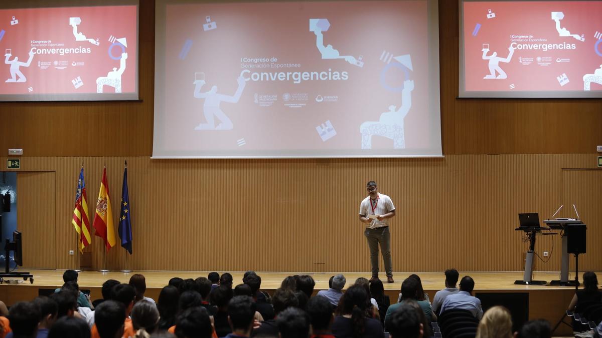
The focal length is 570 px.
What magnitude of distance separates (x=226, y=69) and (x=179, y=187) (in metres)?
2.31

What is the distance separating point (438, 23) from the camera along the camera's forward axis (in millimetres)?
10258

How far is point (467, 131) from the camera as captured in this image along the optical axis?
10.3 metres

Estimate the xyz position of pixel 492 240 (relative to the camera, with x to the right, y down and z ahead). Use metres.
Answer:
(3.40, 1.27, 10.18)

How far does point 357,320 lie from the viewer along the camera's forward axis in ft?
12.9

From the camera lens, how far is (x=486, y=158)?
10266mm

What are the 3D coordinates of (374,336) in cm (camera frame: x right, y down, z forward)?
(50, 114, 390)

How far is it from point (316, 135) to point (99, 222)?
418 cm

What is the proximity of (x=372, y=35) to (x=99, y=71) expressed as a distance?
508 cm

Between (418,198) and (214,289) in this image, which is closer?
(214,289)

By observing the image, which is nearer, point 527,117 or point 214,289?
point 214,289

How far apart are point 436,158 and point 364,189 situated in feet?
4.61

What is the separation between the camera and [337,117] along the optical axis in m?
10.2

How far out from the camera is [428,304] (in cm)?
518

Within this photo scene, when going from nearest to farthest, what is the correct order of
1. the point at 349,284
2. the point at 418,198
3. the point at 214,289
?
the point at 214,289 → the point at 349,284 → the point at 418,198

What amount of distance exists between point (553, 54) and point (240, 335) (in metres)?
8.87

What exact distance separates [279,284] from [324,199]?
2.11 meters

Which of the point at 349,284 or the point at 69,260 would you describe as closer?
the point at 349,284

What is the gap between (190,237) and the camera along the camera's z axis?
1043 centimetres

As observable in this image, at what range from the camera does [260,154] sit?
405 inches

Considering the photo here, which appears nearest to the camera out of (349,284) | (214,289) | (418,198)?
(214,289)

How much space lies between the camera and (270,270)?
1025cm

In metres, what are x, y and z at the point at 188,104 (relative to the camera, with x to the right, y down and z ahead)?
(-2.06, -1.18, 10.45)
